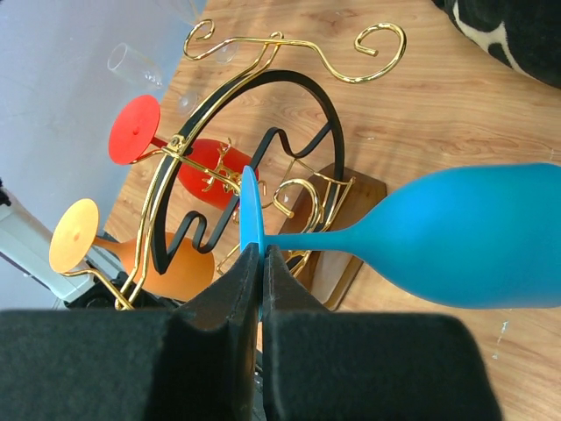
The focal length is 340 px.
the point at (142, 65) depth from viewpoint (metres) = 0.671
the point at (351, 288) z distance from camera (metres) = 0.452
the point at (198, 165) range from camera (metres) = 0.266
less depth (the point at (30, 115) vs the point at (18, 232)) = point at (18, 232)
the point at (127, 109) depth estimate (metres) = 0.351
